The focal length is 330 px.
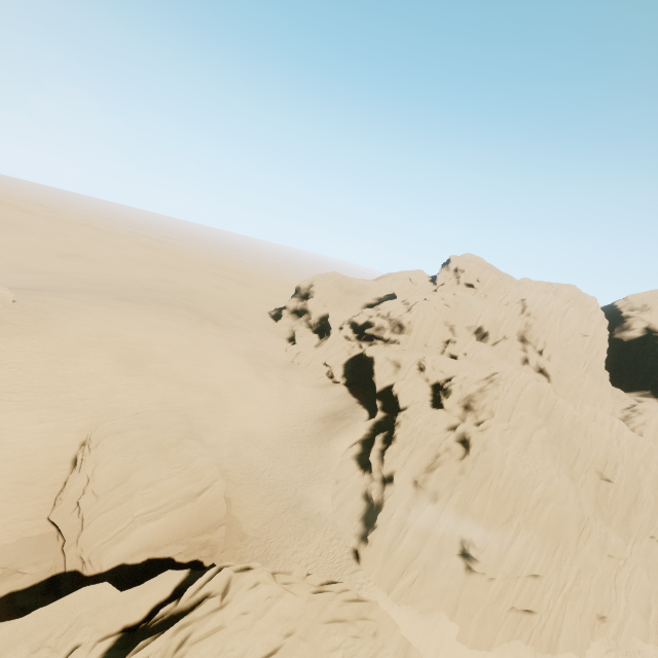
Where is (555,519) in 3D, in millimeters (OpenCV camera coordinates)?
(15719, 13224, 22812)

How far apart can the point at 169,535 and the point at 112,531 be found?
282 cm

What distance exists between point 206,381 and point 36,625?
27.5 m

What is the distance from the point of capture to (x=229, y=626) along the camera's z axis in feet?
27.2

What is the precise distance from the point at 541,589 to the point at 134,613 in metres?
25.2

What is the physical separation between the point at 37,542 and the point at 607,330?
248 ft

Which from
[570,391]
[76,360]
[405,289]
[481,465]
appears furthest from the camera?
[405,289]

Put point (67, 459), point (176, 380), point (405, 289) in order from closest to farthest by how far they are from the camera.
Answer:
point (67, 459) → point (176, 380) → point (405, 289)

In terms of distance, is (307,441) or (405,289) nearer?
(307,441)

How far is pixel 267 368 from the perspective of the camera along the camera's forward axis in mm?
47938

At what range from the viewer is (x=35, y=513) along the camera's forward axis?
18422mm

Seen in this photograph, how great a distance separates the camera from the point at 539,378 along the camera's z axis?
148 ft

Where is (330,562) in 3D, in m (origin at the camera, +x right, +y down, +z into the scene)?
(0.11, 15.95, 22.44)

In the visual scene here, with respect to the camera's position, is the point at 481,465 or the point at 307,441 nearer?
the point at 481,465

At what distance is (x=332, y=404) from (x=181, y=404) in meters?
19.5

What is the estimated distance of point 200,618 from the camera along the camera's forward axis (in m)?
8.62

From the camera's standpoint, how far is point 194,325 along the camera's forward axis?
4906 cm

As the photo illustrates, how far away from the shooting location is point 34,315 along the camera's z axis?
32438 mm

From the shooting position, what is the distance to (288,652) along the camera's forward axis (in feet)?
26.7

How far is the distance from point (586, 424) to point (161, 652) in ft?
132

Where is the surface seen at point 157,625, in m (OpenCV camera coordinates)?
(-4.74, 8.22, 9.12)

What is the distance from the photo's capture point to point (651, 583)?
96.4 ft

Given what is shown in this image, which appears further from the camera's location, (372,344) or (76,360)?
(372,344)
